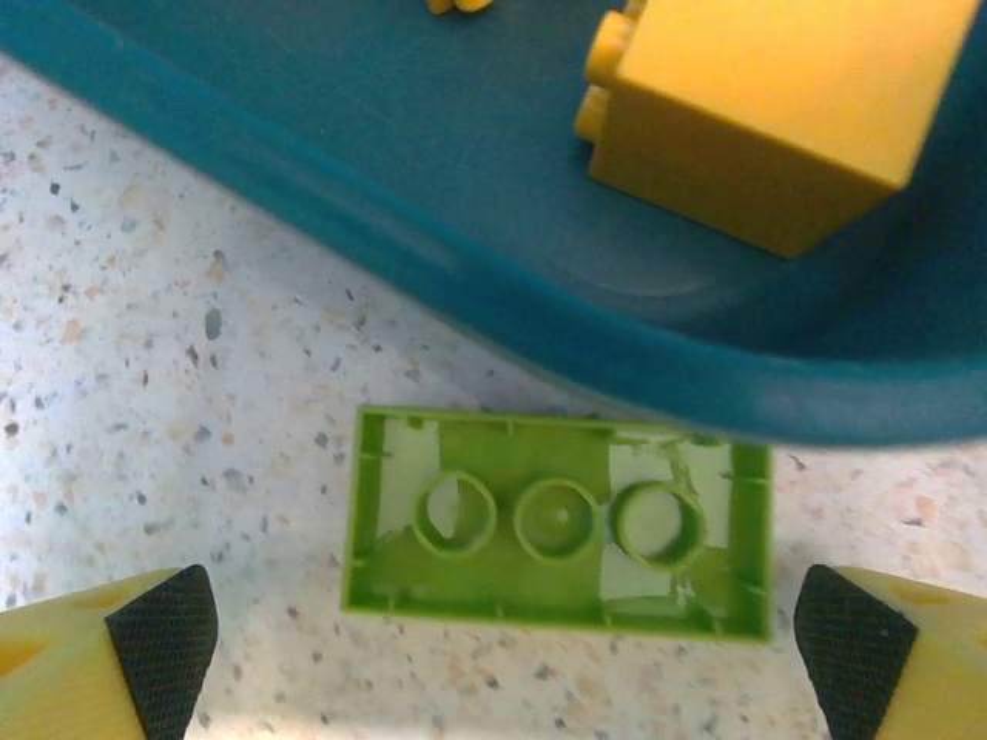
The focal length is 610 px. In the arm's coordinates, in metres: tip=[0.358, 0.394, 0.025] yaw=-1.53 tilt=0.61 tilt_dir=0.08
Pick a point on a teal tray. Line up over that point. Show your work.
Teal tray: pixel (461, 253)
Spot straight below the gripper: (504, 600)
Offset right in the picture ≈ -0.001 m
Offset up in the picture ≈ 0.035 m
Picture right, in the arm's axes = (cos(yaw), sin(yaw)) = (cos(-1.53), sin(-1.53)) = (0.041, -0.999)
Picture up, in the arm's axes = (-sin(yaw), cos(yaw)) = (0.999, 0.041)
Move = offset right × picture right + offset up × picture up = -0.001 × (0.041, -0.999) + 0.035 × (0.999, 0.041) = (0.035, 0.002) m
Target = tip + move = (0.358, 0.394) + (0.035, 0.002) = (0.393, 0.396) m
Distance to move = √(0.035² + 0.002²) = 0.035 m
Already lined up (within 0.02 m)? 0.035 ≥ 0.02, so no
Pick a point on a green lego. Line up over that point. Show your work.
Green lego: pixel (555, 524)
Spot straight below the gripper: (504, 600)
Offset right in the picture ≈ 0.008 m
Offset up in the picture ≈ 0.012 m
Picture right, in the arm's axes = (cos(yaw), sin(yaw)) = (cos(-1.53), sin(-1.53)) = (0.041, -0.999)
Picture up, in the arm's axes = (-sin(yaw), cos(yaw)) = (0.999, 0.041)
Move = offset right × picture right + offset up × picture up = 0.008 × (0.041, -0.999) + 0.012 × (0.999, 0.041) = (0.012, -0.008) m
Target = tip + move = (0.358, 0.394) + (0.012, -0.008) = (0.370, 0.386) m
Distance to move = √(0.012² + (-0.008)²) = 0.014 m
Already lined up (within 0.02 m)? 0.014 < 0.02, so yes
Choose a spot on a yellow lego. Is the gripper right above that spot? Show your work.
Yellow lego: pixel (771, 108)
Spot straight below the gripper: (504, 600)
Offset right in the picture ≈ 0.036 m
Offset up in the picture ≈ 0.065 m
Picture right, in the arm's axes = (cos(yaw), sin(yaw)) = (cos(-1.53), sin(-1.53)) = (0.041, -0.999)
Picture up, in the arm's axes = (-sin(yaw), cos(yaw)) = (0.999, 0.041)
Move = offset right × picture right + offset up × picture up = 0.036 × (0.041, -0.999) + 0.065 × (0.999, 0.041) = (0.066, -0.033) m
Target = tip + move = (0.358, 0.394) + (0.066, -0.033) = (0.424, 0.361) m
Distance to move = √(0.066² + (-0.033)²) = 0.074 m
Lined up (within 0.02 m)? 0.074 ≥ 0.02, so no
